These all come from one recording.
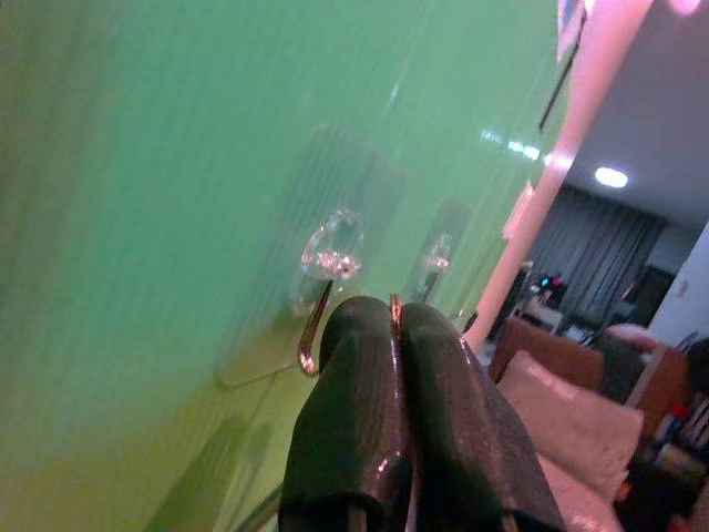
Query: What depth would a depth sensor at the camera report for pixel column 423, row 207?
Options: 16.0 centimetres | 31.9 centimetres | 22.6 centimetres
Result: 16.0 centimetres
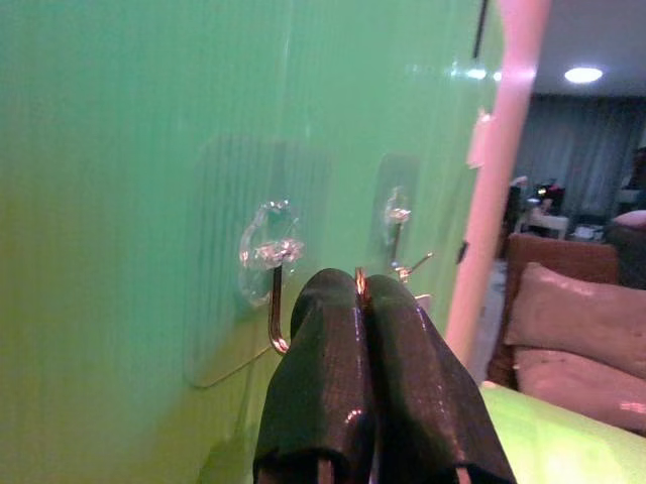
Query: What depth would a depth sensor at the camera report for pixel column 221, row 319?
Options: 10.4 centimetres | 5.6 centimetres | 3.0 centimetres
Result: 10.4 centimetres
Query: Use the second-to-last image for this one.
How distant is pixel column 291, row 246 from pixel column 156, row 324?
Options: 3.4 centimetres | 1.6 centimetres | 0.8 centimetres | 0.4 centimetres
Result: 3.4 centimetres
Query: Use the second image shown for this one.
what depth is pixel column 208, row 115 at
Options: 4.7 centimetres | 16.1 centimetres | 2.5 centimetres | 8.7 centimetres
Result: 8.7 centimetres
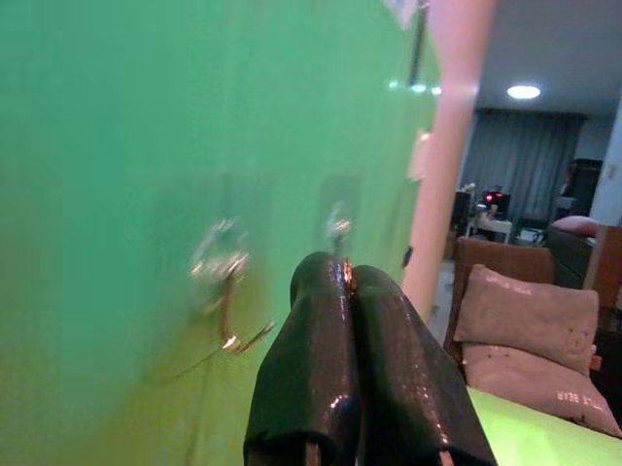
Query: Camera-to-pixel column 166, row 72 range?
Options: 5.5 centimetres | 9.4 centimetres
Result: 9.4 centimetres
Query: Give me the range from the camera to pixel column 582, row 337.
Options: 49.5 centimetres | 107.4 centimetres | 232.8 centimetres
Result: 107.4 centimetres
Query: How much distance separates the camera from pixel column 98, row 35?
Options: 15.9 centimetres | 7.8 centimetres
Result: 7.8 centimetres
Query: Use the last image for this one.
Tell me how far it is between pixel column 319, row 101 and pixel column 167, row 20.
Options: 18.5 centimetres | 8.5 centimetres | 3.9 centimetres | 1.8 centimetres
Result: 8.5 centimetres
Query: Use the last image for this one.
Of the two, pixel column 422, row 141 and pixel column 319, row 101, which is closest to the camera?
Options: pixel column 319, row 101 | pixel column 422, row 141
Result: pixel column 319, row 101
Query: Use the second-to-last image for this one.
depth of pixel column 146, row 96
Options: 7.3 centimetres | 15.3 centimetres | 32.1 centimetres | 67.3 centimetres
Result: 7.3 centimetres
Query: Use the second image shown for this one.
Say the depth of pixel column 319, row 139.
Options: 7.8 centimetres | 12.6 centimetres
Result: 12.6 centimetres
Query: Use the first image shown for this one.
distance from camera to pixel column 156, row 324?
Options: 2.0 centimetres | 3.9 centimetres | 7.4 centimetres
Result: 7.4 centimetres
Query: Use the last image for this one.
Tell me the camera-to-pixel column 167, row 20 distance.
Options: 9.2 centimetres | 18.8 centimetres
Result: 9.2 centimetres
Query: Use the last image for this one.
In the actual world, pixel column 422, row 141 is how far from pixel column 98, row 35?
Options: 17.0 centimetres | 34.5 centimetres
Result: 34.5 centimetres
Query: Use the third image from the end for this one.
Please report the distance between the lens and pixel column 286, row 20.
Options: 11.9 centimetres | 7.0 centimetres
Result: 7.0 centimetres
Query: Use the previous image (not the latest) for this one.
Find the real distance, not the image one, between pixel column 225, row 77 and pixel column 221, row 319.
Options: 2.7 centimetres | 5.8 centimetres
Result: 5.8 centimetres
